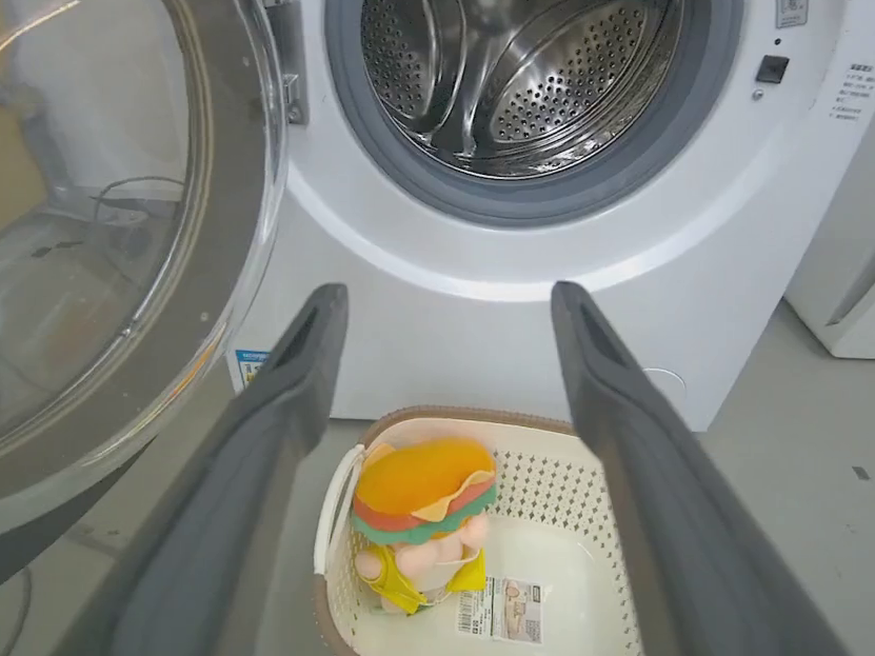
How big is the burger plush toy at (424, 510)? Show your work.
True size ≈ 15.0 cm
Opposite edges: (421, 444), (429, 606)
Apparent size = sqrt((429 - 421)^2 + (606 - 444)^2) = 162 px
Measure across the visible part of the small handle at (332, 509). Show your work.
True size ≈ 10.1 cm
Opposite edges: (313, 566), (354, 446)
Apparent size = sqrt((354 - 313)^2 + (566 - 446)^2) = 127 px
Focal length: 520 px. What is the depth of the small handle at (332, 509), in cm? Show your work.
Depth = focal length * true size / apparent size = 520 * 10.1 / 127 = 41.4 cm
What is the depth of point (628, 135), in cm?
48.1
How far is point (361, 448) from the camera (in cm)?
46.6
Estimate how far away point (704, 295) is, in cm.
53.3
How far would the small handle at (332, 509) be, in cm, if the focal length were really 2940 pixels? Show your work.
Depth = focal length * true size / apparent size = 2940 * 10.1 / 127 = 233.8 cm
